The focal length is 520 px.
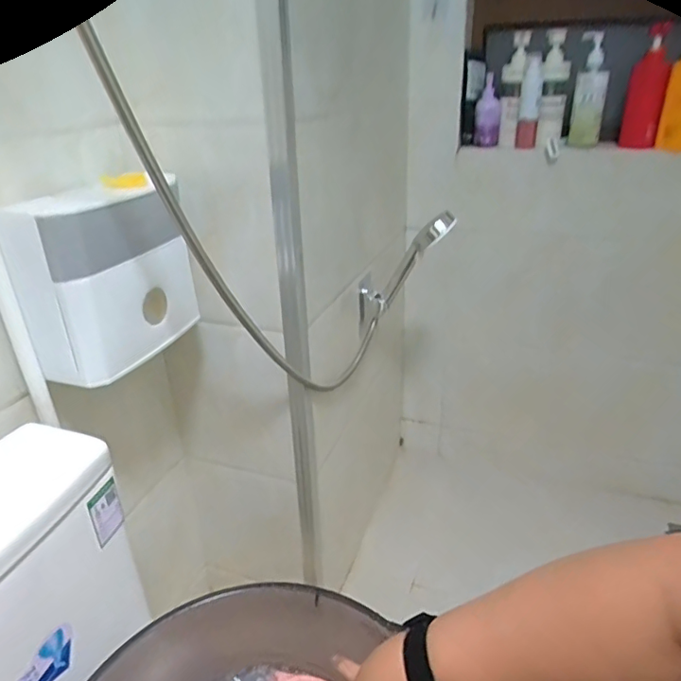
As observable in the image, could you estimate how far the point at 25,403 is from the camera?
0.67 m

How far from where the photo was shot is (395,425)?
1.75 meters

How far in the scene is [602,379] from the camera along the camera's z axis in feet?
4.62

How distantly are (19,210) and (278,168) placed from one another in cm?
32.8

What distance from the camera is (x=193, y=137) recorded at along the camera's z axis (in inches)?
28.24

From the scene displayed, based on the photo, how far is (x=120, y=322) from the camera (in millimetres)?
645

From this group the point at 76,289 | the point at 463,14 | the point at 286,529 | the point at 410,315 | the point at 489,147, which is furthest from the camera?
the point at 410,315

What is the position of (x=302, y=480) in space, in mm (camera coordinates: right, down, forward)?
(-71, 262, 979)

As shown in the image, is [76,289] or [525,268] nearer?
[76,289]

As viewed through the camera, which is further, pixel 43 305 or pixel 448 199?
pixel 448 199

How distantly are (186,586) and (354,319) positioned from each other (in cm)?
69.0

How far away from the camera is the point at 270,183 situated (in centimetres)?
74.3

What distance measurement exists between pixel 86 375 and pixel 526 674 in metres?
0.54

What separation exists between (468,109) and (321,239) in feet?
2.48

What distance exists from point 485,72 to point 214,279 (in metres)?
1.13

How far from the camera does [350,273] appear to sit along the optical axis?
104.3cm

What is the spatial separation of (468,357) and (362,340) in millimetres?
525

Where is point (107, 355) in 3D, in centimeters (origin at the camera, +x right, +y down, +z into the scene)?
(-27.9, 1.8, 62.9)

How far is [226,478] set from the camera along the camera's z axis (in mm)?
1042

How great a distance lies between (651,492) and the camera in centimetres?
151.3

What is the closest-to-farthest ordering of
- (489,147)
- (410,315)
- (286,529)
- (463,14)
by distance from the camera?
(286,529)
(463,14)
(489,147)
(410,315)

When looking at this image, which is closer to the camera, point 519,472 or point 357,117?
point 357,117

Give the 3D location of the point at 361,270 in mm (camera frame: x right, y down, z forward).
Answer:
(45, -148, 1102)
